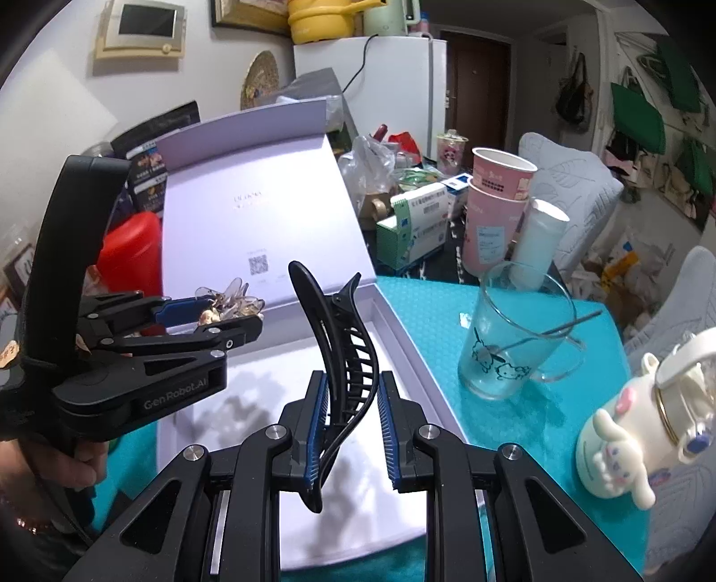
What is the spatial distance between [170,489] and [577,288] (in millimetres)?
1949

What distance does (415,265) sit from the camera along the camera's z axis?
1.302 ft

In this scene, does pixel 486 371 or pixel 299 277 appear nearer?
pixel 299 277

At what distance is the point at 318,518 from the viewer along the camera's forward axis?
0.545ft

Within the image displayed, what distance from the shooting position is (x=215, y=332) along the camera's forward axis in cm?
13.8

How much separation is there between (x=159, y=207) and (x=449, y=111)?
3.721 meters

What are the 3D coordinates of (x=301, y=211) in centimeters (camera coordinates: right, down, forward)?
(-5.5, -10.2, 28.3)

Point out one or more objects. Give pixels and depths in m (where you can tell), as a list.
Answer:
- glass mug (515,331)
- white character bottle (636,430)
- teal tablecloth (448,305): 0.321 m

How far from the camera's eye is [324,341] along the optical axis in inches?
4.95

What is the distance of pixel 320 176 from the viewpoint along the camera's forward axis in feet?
0.980

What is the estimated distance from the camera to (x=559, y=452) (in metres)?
0.180

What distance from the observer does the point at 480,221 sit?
12.51 inches

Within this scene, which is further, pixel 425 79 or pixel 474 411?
pixel 425 79

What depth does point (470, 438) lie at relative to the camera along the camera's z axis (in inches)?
8.26

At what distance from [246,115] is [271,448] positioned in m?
0.349

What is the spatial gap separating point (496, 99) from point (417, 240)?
12.168 feet

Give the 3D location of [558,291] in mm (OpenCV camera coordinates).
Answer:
(177, -12, 188)

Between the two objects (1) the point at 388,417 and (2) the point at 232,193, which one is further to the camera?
(2) the point at 232,193
